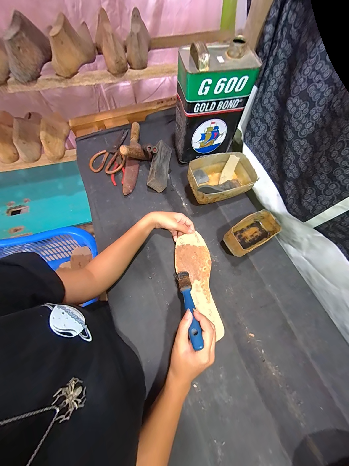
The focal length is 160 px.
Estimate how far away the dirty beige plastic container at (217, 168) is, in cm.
47.7
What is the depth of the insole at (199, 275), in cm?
38.6
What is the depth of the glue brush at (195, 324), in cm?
30.9
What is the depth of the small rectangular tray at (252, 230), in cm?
41.5
